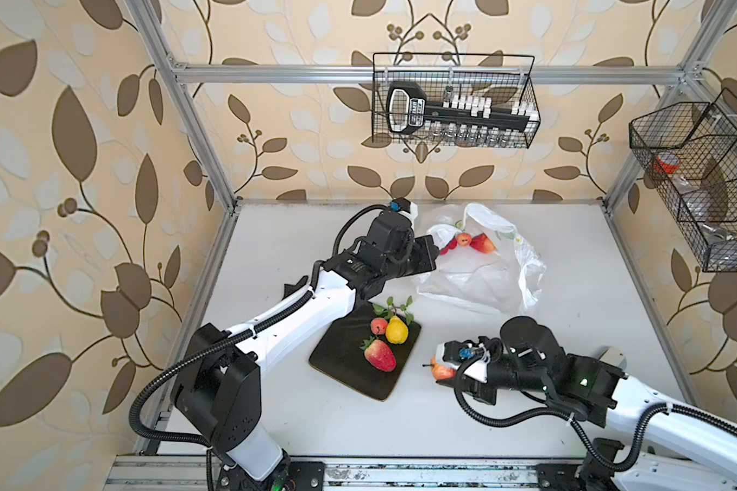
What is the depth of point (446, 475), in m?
0.765
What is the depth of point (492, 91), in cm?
96.2
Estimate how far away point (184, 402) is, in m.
0.468
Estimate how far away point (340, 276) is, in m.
0.585
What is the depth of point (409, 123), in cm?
89.2
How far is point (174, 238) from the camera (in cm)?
99.3
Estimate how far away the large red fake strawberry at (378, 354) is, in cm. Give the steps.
Real size ≈ 9.4 cm
Endpoints: (363, 339), (394, 370)
Size in the image = √((394 − 363)² + (370 − 339)²) = 44 px
Focal length ≈ 400 px
Depth = focal length × real size ÷ size in the image = 400 × 9.4 ÷ 44 = 85.5 cm
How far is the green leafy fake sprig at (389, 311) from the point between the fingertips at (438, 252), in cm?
22.6
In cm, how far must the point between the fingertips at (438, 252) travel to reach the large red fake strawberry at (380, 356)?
26.0
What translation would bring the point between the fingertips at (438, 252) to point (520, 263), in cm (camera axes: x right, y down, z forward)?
15.3, 2.2, -5.1
